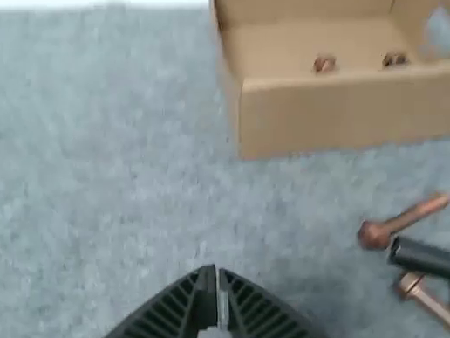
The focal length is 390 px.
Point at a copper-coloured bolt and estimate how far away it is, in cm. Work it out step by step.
Position in the image: (324, 63)
Opposite edges: (314, 64), (336, 64)
Span in the image = 336 − 314 = 22 px
True span ≈ 1.8 cm
Distance from the camera = focal length × true span / span in the image = 390 × 1.8 / 22 = 31.9 cm
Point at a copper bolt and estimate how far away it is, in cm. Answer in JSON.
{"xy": [410, 288], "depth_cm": 22.0}
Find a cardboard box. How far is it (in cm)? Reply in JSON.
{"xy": [289, 108], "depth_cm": 25.7}
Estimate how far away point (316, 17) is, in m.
0.402
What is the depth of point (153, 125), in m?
0.311
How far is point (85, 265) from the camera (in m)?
0.238
